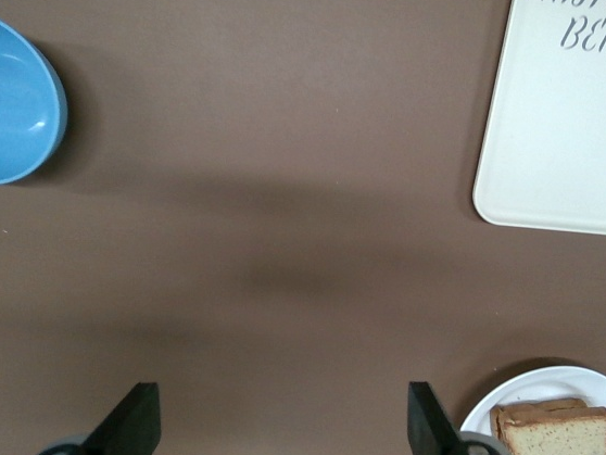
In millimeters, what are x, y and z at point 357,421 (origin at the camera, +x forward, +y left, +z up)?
(497, -65, -232)

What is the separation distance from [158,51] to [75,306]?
0.269 m

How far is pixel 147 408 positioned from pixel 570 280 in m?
0.486

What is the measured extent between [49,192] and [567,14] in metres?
0.524

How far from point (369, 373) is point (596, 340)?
277mm

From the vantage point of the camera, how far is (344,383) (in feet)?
1.581

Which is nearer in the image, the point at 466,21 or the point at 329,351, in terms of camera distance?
the point at 466,21

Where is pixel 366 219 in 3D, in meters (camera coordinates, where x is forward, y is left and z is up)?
(0.435, -0.066, 0.008)

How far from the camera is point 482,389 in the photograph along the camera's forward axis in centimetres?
49.9

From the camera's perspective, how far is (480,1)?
0.389 metres

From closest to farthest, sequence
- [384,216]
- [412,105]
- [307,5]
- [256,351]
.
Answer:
1. [307,5]
2. [412,105]
3. [384,216]
4. [256,351]

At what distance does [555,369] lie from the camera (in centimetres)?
45.8

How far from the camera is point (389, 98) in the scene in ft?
1.331

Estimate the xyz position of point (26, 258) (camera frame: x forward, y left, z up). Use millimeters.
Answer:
(422, 276, -32)

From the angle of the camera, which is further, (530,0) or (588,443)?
(588,443)

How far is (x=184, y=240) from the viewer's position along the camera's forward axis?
1.404ft

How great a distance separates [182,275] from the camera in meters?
0.437

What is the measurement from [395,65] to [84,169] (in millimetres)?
313

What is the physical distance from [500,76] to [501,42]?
3.1 centimetres

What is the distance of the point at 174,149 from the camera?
15.95 inches

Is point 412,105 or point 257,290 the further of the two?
point 257,290

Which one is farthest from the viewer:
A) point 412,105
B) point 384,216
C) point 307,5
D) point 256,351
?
point 256,351

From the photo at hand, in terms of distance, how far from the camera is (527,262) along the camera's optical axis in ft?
1.506
